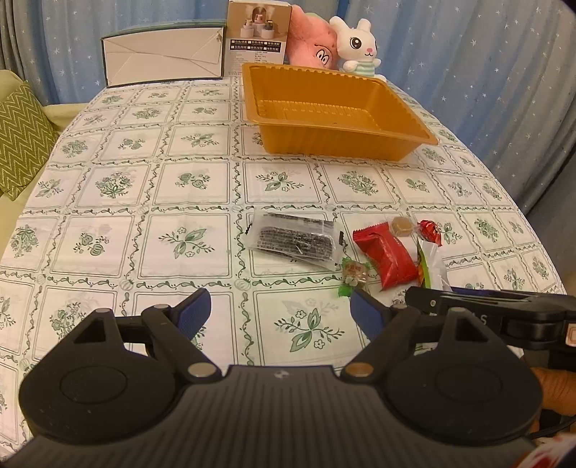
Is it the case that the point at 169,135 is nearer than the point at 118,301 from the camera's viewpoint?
No

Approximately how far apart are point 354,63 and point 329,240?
0.485 m

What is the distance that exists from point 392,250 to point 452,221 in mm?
161

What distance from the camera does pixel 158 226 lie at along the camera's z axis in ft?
0.797

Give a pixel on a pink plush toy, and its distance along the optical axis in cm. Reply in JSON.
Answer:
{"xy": [311, 45], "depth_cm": 50.1}

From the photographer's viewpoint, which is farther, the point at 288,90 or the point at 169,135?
the point at 288,90

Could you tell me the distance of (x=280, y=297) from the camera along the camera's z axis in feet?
0.707

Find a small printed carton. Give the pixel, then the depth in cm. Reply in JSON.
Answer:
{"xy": [257, 38], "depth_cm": 46.5}

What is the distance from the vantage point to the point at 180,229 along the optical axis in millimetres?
244

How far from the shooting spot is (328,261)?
0.228 metres

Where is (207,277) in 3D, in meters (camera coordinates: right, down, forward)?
(-0.062, 0.042, 0.217)

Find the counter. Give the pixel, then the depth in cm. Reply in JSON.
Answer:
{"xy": [187, 248], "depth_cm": 23.2}

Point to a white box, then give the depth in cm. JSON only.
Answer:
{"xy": [162, 59], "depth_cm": 44.1}

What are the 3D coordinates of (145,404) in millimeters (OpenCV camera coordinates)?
(-30, 39, 44)

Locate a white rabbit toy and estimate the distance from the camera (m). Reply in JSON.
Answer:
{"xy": [356, 47], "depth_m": 0.481}

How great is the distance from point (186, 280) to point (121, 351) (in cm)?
15.6

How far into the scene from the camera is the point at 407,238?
0.910 ft

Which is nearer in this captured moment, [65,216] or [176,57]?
[65,216]

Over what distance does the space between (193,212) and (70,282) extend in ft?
0.468

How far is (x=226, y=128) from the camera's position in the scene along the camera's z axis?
1.211 ft

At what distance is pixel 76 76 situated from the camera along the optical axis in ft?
2.467

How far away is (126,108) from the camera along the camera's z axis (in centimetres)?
38.4
